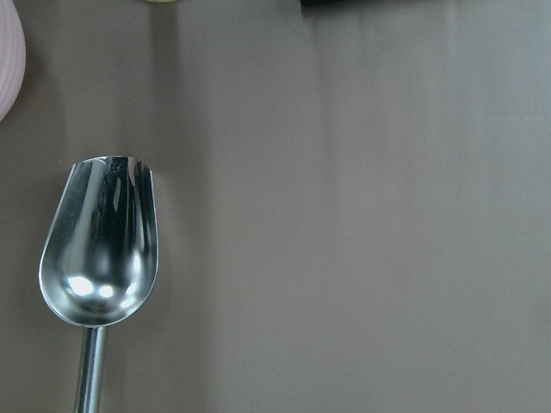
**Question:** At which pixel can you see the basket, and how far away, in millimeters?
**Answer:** I can't find the basket in this picture.

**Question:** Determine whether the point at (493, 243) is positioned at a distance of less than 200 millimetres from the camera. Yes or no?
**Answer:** no

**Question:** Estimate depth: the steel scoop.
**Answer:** The steel scoop sits about 332 millimetres away.

